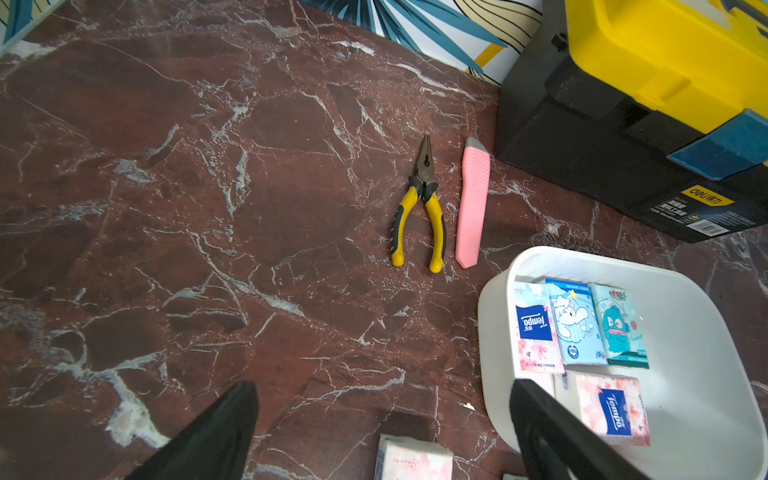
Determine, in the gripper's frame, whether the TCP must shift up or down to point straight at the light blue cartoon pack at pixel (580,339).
down
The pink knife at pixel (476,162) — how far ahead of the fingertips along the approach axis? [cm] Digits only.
26.2
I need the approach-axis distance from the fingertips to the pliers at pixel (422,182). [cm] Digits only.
22.7
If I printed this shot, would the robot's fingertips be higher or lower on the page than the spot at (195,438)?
higher
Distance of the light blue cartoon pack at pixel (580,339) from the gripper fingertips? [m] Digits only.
0.245
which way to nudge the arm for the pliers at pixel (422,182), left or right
right
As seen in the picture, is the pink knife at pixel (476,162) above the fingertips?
yes
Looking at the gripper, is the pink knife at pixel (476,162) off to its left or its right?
right
